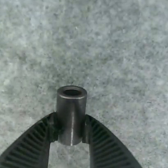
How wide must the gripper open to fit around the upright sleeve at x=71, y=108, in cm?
Around 1.8 centimetres.
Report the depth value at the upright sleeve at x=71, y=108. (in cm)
Around 11.1 centimetres.
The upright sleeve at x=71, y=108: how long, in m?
Around 0.040 metres.
